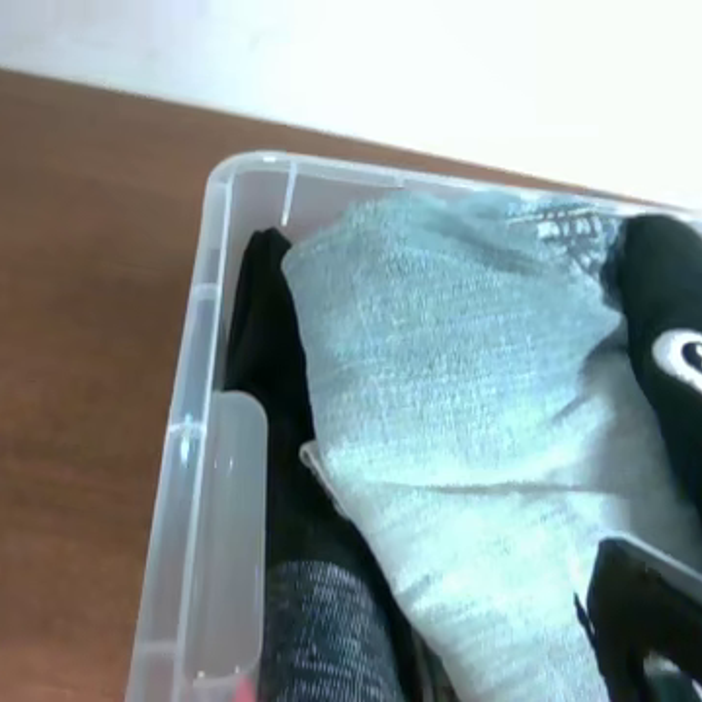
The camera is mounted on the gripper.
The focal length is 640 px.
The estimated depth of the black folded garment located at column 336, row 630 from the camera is 15 centimetres.
